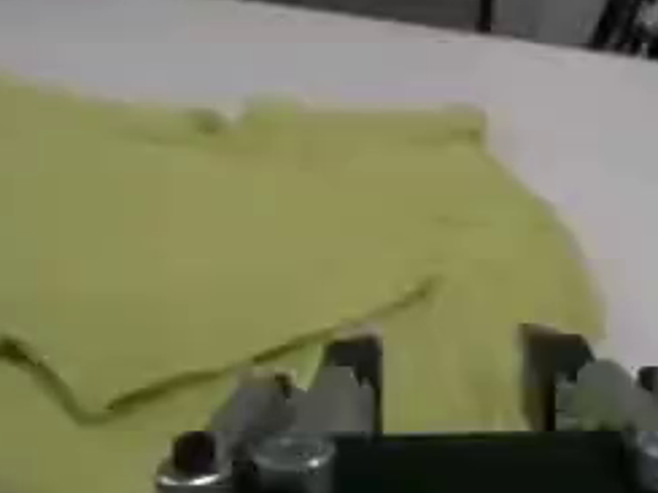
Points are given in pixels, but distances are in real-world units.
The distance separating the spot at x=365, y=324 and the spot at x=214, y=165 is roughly 0.162 m.
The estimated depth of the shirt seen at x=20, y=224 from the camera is 0.450 m.
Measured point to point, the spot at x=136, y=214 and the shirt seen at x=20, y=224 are 0.053 m apart.
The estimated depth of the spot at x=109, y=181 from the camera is 0.490 m.
